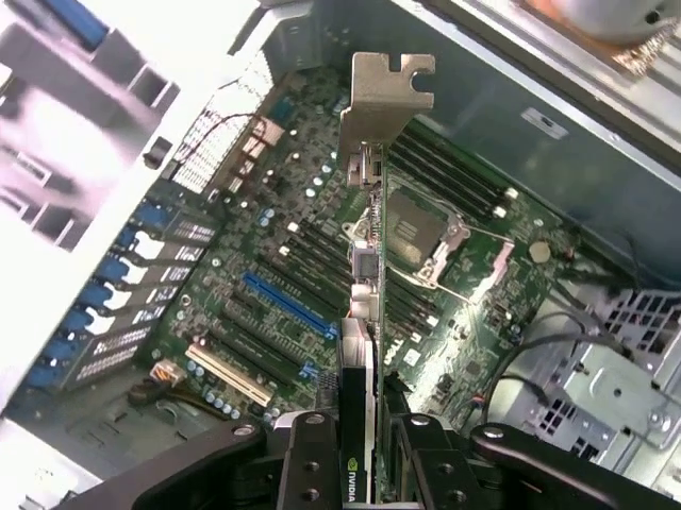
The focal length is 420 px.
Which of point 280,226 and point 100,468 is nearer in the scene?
point 100,468

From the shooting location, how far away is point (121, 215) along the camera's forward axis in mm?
235

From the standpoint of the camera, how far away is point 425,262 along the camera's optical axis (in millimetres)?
382

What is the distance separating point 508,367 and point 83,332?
0.352 meters

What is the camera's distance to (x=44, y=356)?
0.267 m

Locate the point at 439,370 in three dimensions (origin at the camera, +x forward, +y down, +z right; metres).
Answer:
(0.382, 0.101, 0.092)

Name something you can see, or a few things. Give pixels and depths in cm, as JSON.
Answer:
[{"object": "CPU socket", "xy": [420, 239], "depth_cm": 38.4}, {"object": "gpu", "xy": [365, 318], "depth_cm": 15.0}]

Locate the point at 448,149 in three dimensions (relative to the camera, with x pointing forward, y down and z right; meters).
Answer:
(0.388, -0.103, 0.101)

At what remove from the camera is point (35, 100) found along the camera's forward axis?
39.9cm

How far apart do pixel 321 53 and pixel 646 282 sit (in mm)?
357

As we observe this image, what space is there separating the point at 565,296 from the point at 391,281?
0.168 m

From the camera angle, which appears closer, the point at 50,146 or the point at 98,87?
the point at 98,87

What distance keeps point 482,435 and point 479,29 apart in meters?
0.230

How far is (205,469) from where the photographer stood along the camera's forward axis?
0.278ft

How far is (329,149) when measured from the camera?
0.388m

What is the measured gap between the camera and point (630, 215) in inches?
12.22

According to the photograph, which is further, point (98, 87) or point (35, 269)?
point (35, 269)

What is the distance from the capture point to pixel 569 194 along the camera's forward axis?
34.2 centimetres
